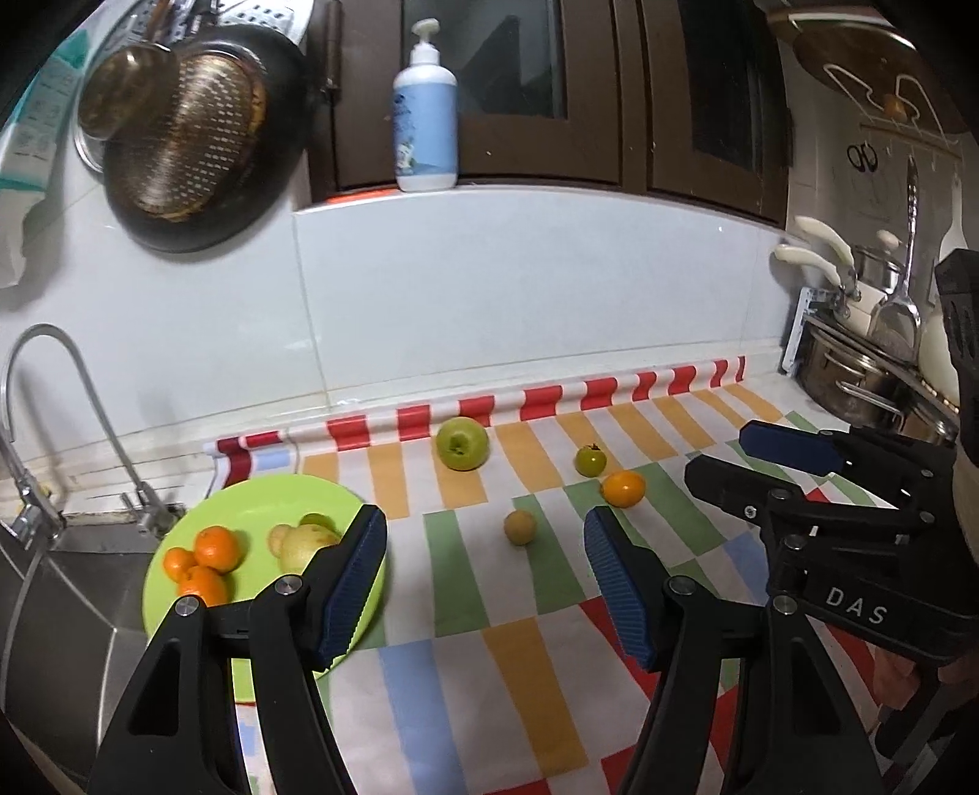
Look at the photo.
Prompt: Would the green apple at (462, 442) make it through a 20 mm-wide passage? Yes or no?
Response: No

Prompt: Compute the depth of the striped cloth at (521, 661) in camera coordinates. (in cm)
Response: Roughly 19.7 cm

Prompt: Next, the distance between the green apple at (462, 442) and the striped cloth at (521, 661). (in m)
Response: Roughly 0.193 m

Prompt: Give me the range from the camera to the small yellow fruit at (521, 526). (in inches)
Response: Roughly 10.7 in

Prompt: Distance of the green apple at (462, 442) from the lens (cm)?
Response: Roughly 33.4 cm

